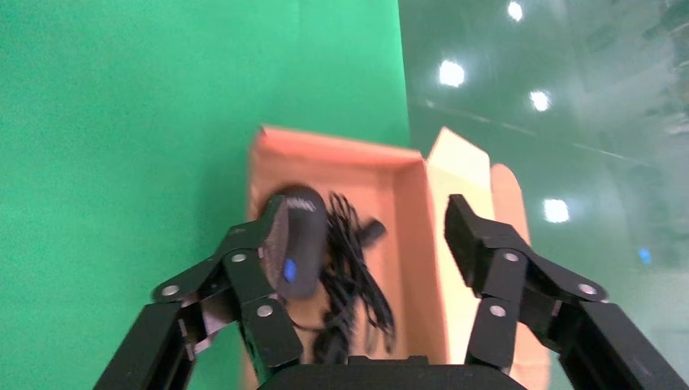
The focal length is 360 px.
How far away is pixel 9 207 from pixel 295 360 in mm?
293

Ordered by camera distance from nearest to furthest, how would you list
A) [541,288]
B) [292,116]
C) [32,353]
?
[541,288] → [32,353] → [292,116]

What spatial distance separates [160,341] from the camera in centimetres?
8.2

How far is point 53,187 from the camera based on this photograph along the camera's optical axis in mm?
269

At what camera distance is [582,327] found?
0.299ft

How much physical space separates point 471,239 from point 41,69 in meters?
0.355

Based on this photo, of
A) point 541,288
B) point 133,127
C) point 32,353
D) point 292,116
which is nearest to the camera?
point 541,288

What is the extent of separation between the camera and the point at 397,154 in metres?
0.388

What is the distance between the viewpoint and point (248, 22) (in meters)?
0.397

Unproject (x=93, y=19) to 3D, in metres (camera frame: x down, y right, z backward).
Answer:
(-0.162, -0.229, -0.317)

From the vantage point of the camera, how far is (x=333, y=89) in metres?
0.430

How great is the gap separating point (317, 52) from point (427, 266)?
0.286 meters

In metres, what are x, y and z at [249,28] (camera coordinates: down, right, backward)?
(-0.192, -0.110, -0.396)

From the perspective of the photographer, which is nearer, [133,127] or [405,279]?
[133,127]

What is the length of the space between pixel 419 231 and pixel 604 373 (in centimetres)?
31.1

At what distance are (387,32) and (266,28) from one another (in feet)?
0.608

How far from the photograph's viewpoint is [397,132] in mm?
461

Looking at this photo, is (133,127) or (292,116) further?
(292,116)

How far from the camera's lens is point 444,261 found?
1.290 feet

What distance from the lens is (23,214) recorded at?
10.09 inches

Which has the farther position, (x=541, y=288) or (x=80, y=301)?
(x=80, y=301)

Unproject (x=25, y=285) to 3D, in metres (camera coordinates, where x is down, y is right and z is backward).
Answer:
(0.061, -0.225, -0.246)
